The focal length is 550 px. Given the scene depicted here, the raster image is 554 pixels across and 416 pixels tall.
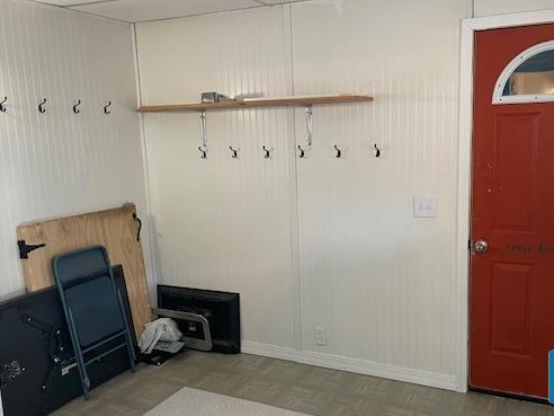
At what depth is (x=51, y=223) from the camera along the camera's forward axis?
349 cm

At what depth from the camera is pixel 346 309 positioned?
11.8 ft

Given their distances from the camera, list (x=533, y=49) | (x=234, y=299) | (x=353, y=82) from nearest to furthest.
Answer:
(x=533, y=49) → (x=353, y=82) → (x=234, y=299)

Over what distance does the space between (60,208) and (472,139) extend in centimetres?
256

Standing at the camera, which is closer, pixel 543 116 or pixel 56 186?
pixel 543 116

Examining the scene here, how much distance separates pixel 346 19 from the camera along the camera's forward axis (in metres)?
3.34

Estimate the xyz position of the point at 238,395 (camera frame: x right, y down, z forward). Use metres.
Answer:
(-0.24, 1.16, 3.41)

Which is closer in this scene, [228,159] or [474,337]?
[474,337]

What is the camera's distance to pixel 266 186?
3.78 metres

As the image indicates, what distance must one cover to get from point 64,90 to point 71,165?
0.47m

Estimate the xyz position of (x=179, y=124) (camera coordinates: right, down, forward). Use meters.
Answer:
(-0.70, -0.60, 4.05)

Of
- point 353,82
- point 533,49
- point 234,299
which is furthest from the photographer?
point 234,299

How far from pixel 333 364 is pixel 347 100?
1.74m

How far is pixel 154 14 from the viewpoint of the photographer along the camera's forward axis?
3744mm

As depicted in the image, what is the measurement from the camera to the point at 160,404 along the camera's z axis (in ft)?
11.0

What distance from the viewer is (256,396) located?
3388 mm

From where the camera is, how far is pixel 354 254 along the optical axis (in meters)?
3.52

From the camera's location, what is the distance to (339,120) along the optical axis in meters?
3.45

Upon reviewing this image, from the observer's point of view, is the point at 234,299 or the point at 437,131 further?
the point at 234,299

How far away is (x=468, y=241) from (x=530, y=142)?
64 centimetres

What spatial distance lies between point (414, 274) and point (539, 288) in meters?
0.70

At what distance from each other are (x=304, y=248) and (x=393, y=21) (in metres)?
1.52

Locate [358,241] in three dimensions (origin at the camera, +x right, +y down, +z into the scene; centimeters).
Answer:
(52, 22, 349)
